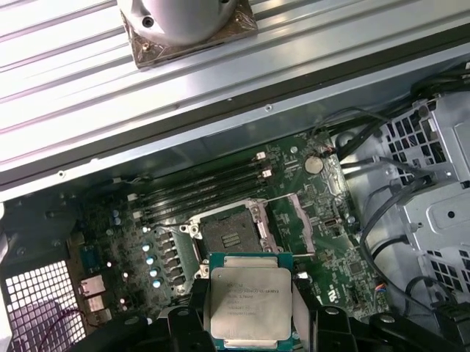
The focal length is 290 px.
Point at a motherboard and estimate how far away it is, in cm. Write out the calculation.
Position in the image: (276, 197)
Edge pixels: (81, 289), (358, 219)
Apparent span = √((358 - 81)² + (289 - 219)²) = 286 px
Real span ≈ 30.3 cm
Distance from the camera = focal length × real span / apparent span = 290 × 30.3 / 286 = 30.7 cm
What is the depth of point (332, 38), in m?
0.358
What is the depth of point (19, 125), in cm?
35.9
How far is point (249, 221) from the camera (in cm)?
32.2
